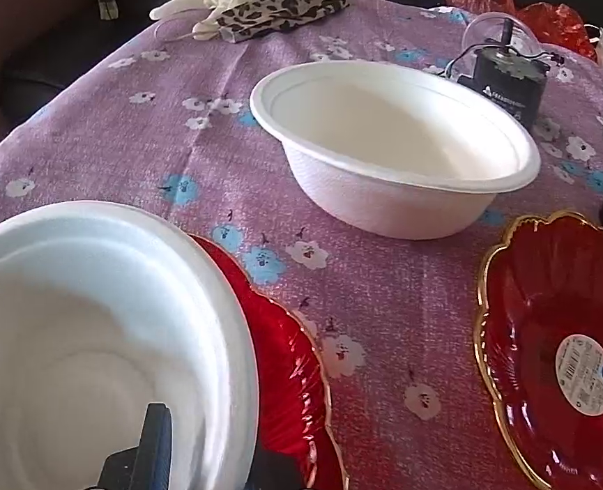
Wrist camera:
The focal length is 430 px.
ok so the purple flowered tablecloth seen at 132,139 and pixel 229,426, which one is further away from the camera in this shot the purple flowered tablecloth seen at 132,139
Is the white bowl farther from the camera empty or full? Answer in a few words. It's empty
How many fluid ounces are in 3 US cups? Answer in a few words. 24 fluid ounces
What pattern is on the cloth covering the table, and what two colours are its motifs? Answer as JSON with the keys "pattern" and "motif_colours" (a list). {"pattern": "floral", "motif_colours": ["white", "blue"]}
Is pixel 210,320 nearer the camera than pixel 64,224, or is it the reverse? pixel 210,320
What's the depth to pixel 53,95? 98.9 cm
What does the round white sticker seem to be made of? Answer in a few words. Printed paper
